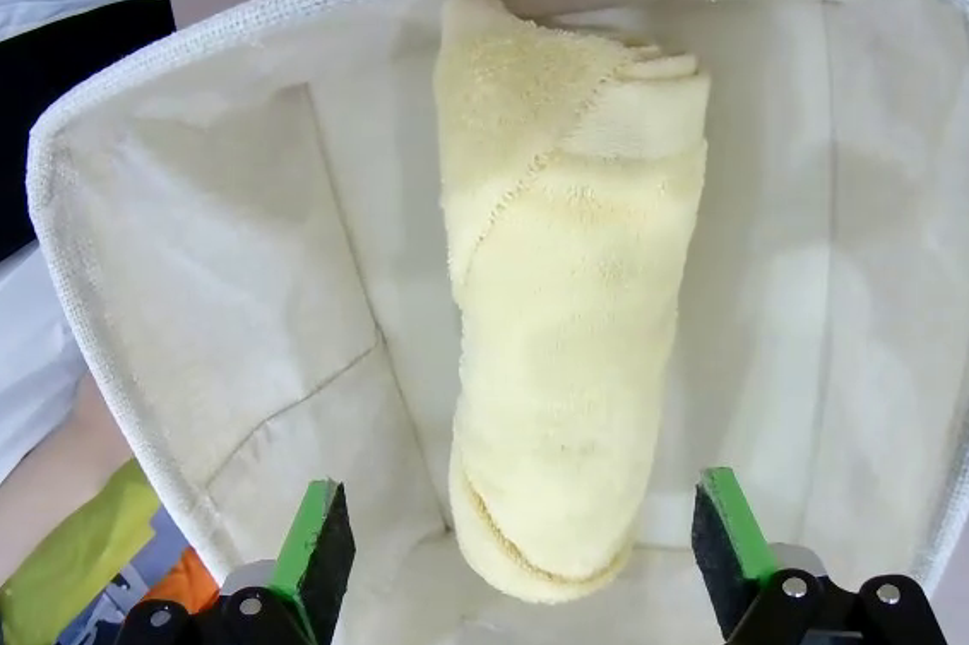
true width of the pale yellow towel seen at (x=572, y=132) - 2.6 inches
